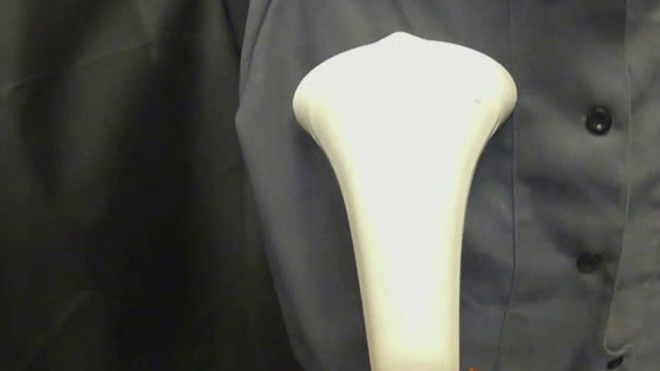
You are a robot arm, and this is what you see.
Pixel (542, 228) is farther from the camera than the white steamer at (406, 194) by 6.7 cm.
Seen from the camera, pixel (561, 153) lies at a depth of 18.0 cm.
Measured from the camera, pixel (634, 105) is 15.8 cm away.
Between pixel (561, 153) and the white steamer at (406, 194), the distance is 11.1 cm.
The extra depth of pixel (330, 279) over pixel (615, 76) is 8.5 cm.
